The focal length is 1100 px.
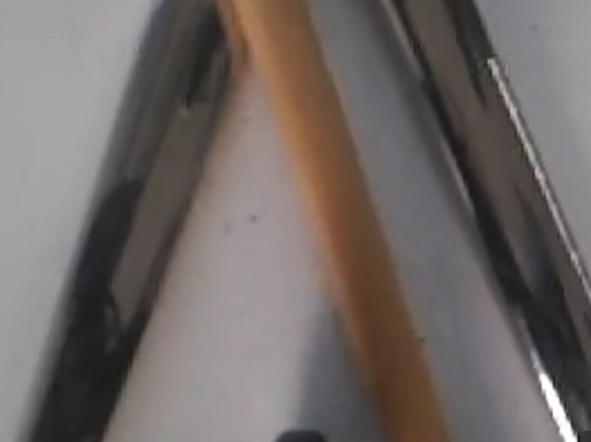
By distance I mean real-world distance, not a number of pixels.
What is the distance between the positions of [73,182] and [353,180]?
0.029m

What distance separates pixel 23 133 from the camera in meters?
0.114

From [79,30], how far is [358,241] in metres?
0.036

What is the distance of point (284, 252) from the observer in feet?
0.396

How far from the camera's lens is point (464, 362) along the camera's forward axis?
0.415 feet

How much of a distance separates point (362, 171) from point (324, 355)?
21 millimetres

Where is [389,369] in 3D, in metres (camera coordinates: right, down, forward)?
(0.011, 0.017, 0.123)

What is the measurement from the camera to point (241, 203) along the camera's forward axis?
0.391 ft

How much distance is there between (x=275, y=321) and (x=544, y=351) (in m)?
0.033

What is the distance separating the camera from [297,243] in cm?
12.1

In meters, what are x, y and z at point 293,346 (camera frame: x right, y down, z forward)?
(0.000, 0.014, 0.122)

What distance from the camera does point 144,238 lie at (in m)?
0.117

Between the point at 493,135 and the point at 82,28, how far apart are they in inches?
1.79

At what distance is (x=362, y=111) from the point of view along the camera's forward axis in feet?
0.398

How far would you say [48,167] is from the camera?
0.115 metres

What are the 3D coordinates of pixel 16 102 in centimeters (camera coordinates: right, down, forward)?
(-2.7, -1.2, 11.4)

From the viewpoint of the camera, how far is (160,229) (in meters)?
0.118
